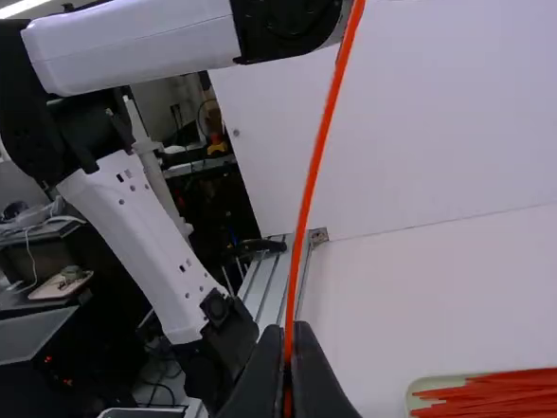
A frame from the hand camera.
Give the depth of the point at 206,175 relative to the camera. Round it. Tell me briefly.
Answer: I'd say 184 cm.
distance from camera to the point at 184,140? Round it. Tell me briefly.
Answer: Close to 188 cm.
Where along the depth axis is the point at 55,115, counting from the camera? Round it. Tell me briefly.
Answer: Somewhere near 30 cm.
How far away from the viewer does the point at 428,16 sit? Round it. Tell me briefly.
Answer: About 66 cm from the camera.
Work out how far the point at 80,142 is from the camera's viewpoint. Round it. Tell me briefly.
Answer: 32 cm, roughly.
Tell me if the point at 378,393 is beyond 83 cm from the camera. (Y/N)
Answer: N
